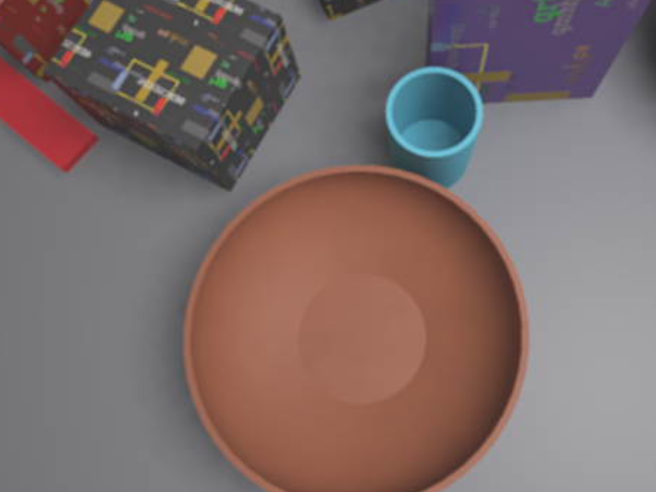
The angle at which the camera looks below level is 76 deg.
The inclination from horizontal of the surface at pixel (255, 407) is 38 deg.
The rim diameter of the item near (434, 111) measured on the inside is 5.1 centimetres.
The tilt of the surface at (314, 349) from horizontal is 0 deg.
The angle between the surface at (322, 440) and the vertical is 60 deg.
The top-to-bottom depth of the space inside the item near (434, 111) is 7.2 centimetres.
